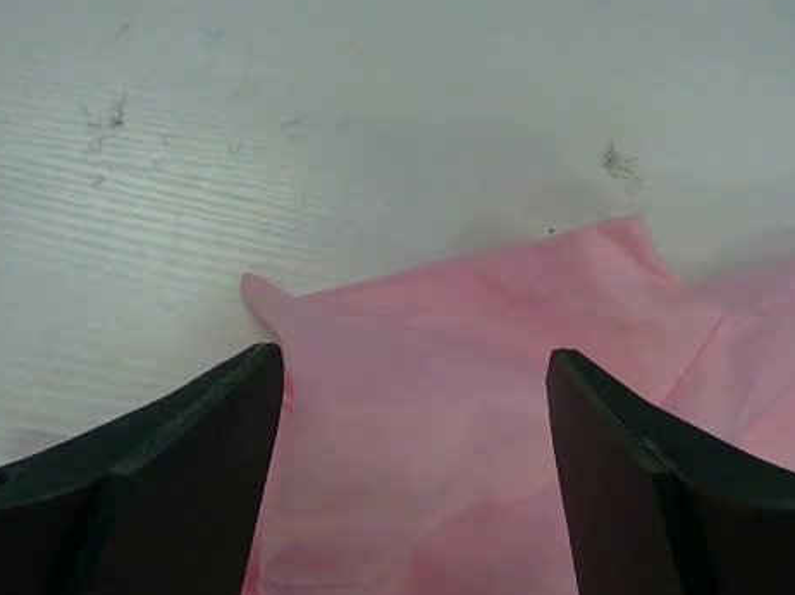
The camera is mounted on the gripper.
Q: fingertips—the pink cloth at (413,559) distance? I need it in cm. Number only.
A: 11.8
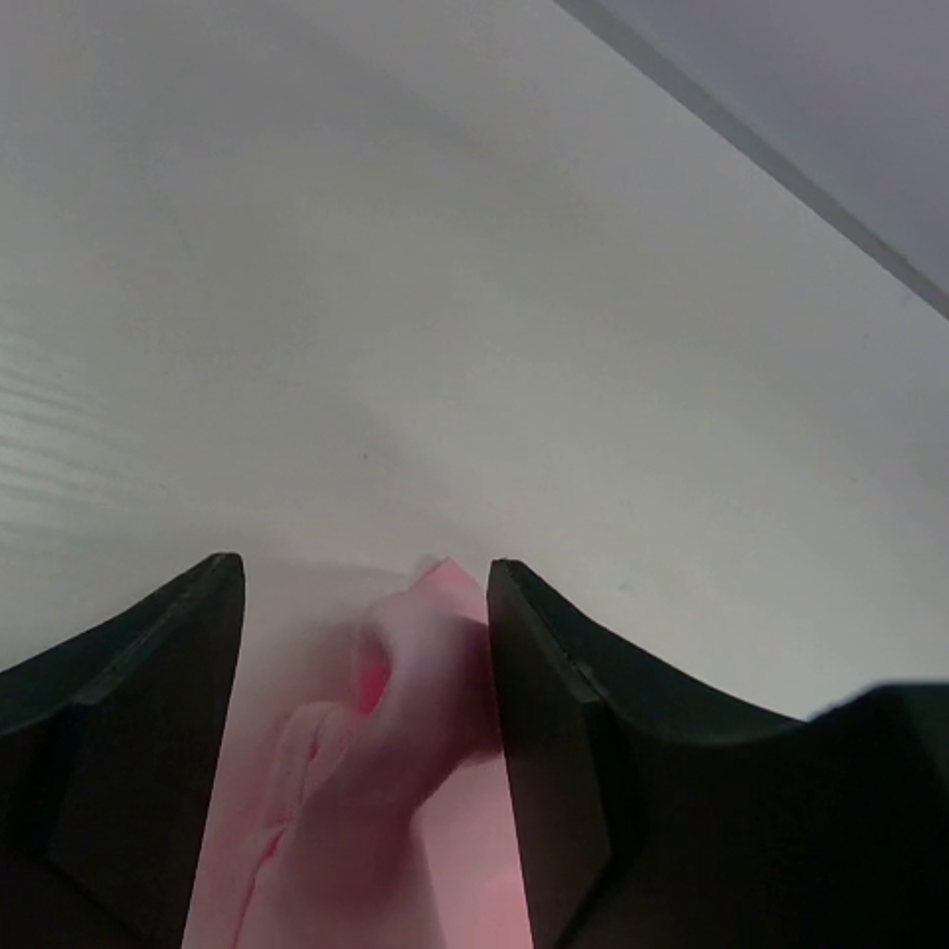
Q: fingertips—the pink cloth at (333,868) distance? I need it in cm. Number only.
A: 5.3
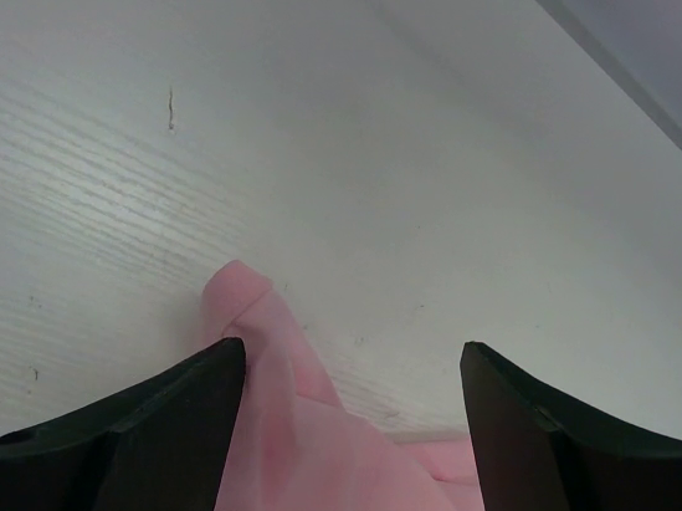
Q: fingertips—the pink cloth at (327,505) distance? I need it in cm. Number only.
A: 11.9
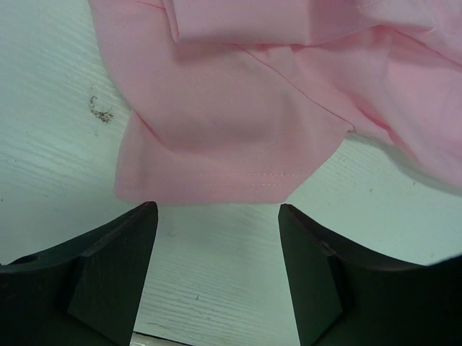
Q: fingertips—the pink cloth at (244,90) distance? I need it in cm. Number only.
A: 7.1
